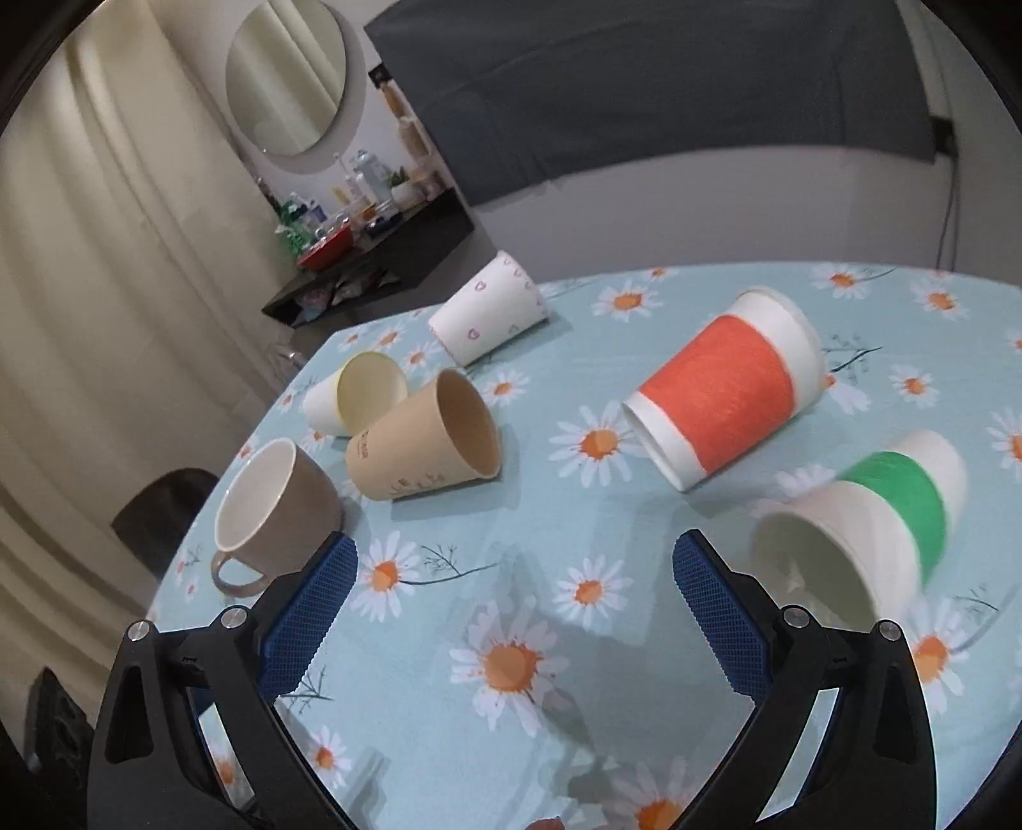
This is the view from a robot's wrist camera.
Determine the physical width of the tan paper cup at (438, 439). 2.3 inches
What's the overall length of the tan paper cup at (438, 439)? 3.9 inches
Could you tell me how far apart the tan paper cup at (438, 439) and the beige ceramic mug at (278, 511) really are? 4.5 inches
